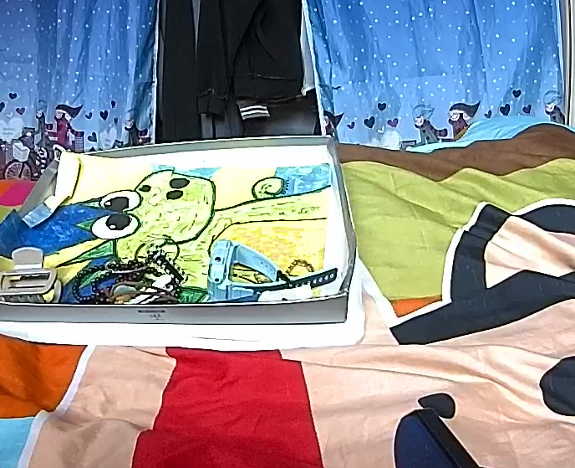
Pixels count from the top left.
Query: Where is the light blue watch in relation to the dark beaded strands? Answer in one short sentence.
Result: The light blue watch is to the right of the dark beaded strands.
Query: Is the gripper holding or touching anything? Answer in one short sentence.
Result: No, the gripper doesn't appear to be holding or touching anything.
Query: Check whether the distance from the camera to the shallow grey tray at 173,311 exceeds 100 centimeters. Reply YES or NO.
Result: NO
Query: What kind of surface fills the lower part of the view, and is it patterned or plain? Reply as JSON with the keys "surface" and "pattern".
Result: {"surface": "fabric bedding", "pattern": "patterned"}
